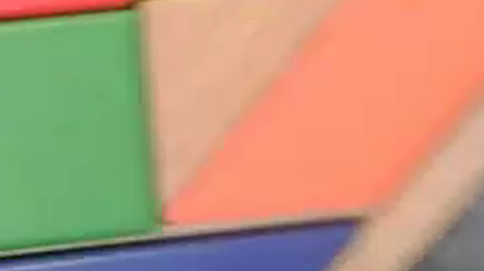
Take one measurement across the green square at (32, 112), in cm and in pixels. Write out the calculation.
Physical size ≈ 3.6 cm
Edge pixels: (21, 22), (48, 245)
Apparent size = √((48 − 21)² + (245 − 22)²) = 225 px
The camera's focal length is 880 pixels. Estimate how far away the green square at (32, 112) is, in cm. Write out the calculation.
Distance from the camera = focal length × physical size ÷ apparent size = 880 × 3.6 ÷ 225 = 14.1 cm
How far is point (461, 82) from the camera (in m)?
0.143
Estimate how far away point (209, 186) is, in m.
0.145
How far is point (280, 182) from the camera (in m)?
0.145
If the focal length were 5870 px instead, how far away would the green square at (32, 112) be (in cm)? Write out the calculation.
Distance from the camera = focal length × physical size ÷ apparent size = 5870 × 3.6 ÷ 225 = 93.9 cm
